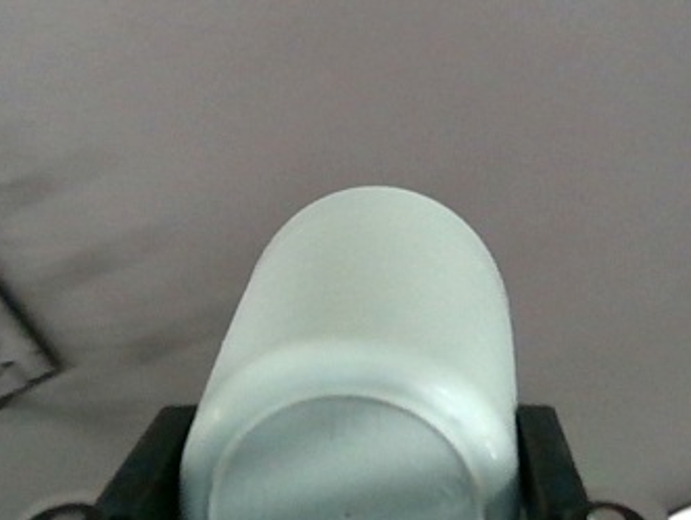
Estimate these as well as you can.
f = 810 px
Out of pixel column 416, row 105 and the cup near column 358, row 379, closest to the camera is the cup near column 358, row 379.
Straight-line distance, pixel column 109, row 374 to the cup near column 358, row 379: 547 millimetres.
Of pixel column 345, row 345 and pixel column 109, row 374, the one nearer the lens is pixel column 345, row 345.
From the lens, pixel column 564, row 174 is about 547 millimetres away.
